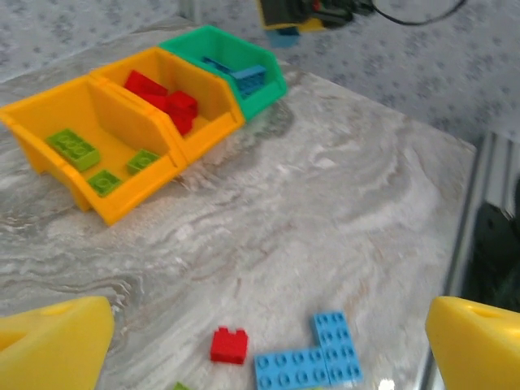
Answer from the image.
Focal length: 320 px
(1) Told to pick the object farther left in the photo, which should the robot choose: the studded blue brick at column 301, row 369 or the lime green brick at column 76, row 150?
Solution: The lime green brick
(2) Tap the lime green brick at column 76, row 150 on its right side, camera view. Does the lime green brick at column 76, row 150 end up farther or closer, relative to the studded blue brick at column 301, row 369?
Solution: Farther
(3) Does a band rising from the image's bottom edge touch the small blue brick at column 329, row 325 before it touches the lime green brick at column 76, row 150?
Solution: Yes
(4) Printing this photo line by line beginning at the top, would the small blue brick at column 329, row 325 start printing later than the lime green brick at column 76, row 150?
Solution: Yes
